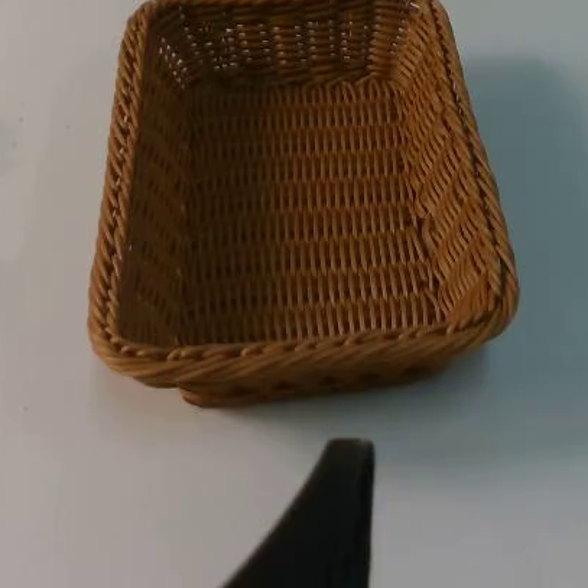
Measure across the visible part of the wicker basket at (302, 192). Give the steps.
Physical size ≈ 19.8 cm
Edge pixels: (101, 202), (496, 187)
Size in the image = √((496 − 101)² + (202 − 187)²) = 395 px
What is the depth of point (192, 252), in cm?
50.0
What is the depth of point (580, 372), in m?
0.458
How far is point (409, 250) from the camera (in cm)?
50.4
